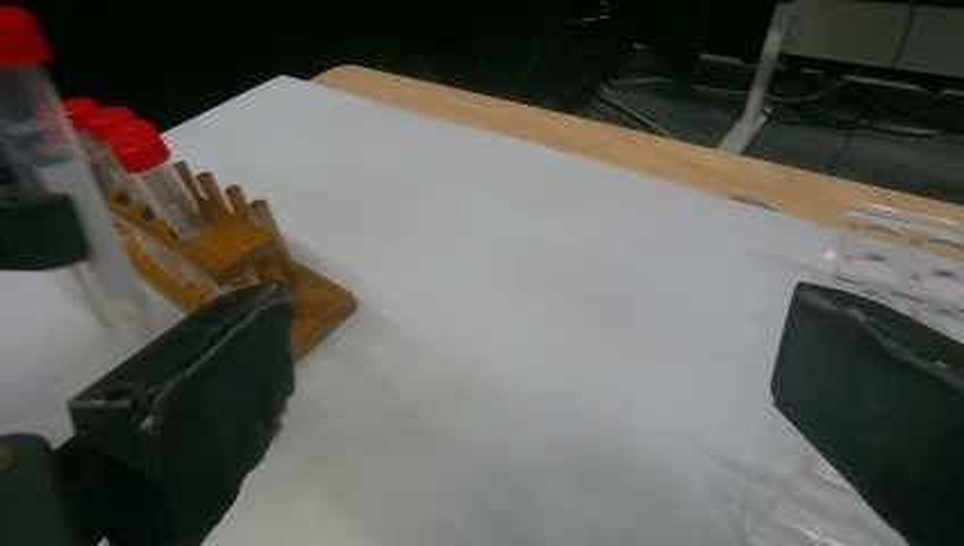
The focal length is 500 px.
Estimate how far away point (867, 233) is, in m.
0.229
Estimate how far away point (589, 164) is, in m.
0.412
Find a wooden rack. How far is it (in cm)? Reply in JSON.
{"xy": [196, 267], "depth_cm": 23.3}
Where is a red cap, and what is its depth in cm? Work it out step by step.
Position in the image: (135, 142)
Opposite edges: (116, 157), (157, 133)
Apparent size = √((157 − 116)² + (157 − 133)²) = 48 px
True size ≈ 2.0 cm
Distance = focal length × true size / apparent size = 500 × 2.0 / 48 = 20.8 cm
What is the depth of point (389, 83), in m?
0.619
